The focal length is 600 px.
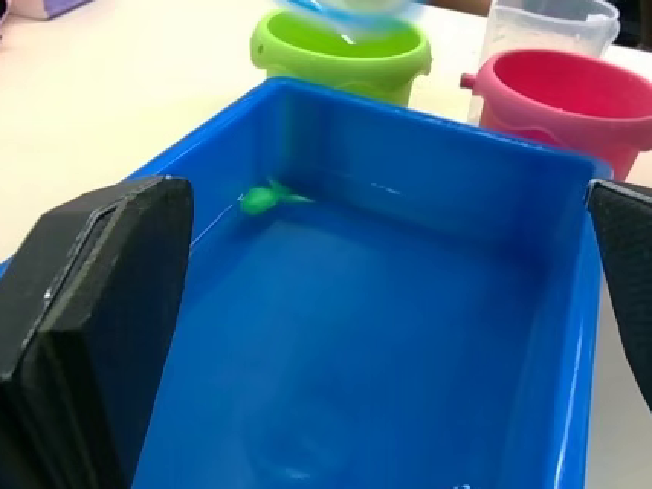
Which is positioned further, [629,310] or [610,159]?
[610,159]

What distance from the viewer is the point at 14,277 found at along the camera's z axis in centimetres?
6.5

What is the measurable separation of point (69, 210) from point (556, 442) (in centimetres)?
14.3

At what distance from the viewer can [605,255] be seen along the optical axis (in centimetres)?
9.2

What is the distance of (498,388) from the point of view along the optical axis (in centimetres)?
25.7

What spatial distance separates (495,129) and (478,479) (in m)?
0.194

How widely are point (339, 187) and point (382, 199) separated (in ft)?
0.087

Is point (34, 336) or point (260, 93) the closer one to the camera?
point (34, 336)

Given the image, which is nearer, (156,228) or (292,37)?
(156,228)

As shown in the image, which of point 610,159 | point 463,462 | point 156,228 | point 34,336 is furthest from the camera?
point 610,159

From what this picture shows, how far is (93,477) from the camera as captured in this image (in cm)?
6.9

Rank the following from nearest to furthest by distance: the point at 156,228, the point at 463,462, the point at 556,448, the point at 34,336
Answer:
the point at 34,336
the point at 156,228
the point at 556,448
the point at 463,462

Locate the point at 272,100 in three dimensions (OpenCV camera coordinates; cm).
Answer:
(-3.0, -8.0, 33.3)

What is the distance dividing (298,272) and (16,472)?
0.262m

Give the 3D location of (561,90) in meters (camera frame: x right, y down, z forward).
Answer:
(0.156, -0.102, 0.388)

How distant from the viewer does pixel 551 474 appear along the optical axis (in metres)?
0.155

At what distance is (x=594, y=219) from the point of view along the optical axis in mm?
96

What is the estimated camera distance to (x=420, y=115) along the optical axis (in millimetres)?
317

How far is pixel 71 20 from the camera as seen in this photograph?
0.636 m

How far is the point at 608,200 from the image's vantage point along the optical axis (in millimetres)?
91

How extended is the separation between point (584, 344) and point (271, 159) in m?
0.220

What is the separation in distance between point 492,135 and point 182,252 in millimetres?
244

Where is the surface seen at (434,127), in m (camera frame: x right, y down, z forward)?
(0.057, -0.061, 0.313)
